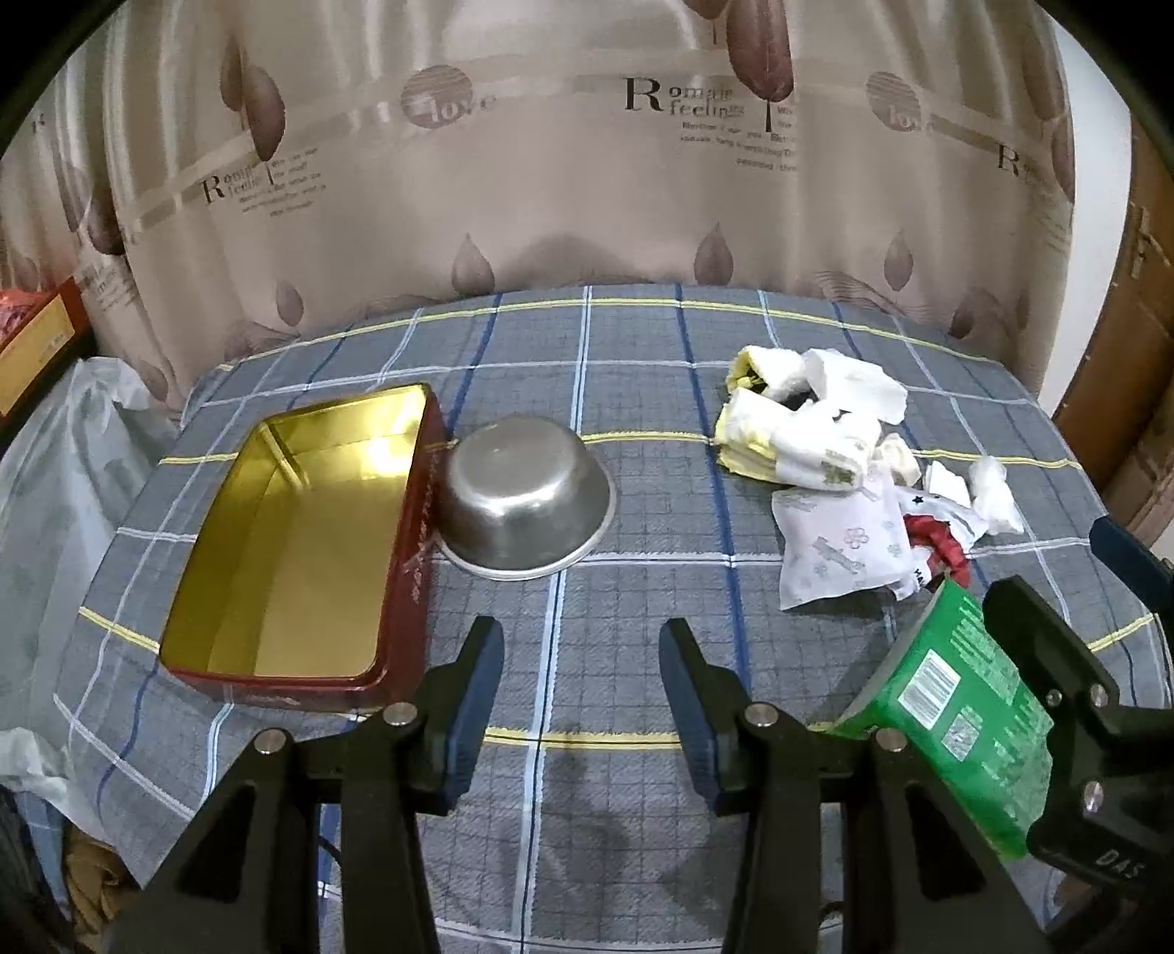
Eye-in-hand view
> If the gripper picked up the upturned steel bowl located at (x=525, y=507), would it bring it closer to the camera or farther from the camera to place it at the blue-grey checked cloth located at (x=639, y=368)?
farther
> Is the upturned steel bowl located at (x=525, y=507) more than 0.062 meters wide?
yes
